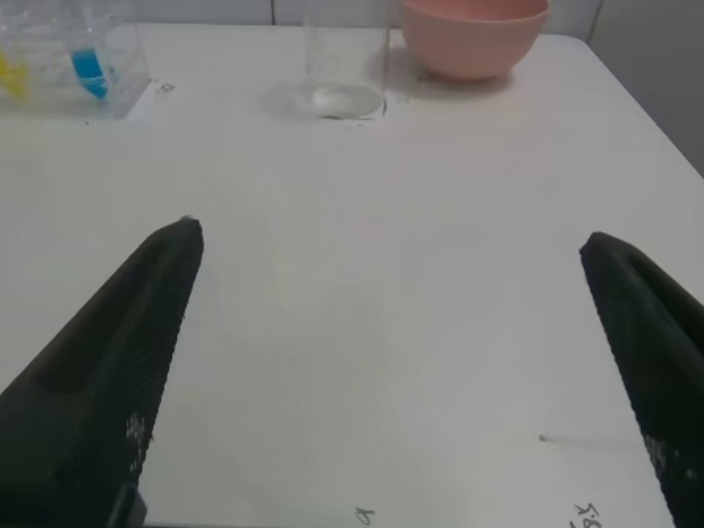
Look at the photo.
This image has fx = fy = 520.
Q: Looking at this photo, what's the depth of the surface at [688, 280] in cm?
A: 32.1
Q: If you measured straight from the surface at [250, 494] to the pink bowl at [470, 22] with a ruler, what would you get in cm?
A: 41.5
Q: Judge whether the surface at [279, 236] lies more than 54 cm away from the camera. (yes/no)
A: no
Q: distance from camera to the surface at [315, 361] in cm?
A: 26.6
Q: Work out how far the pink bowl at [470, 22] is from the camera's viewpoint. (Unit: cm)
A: 45.0
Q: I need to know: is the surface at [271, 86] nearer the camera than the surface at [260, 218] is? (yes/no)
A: no
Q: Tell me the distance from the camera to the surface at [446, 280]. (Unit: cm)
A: 31.2
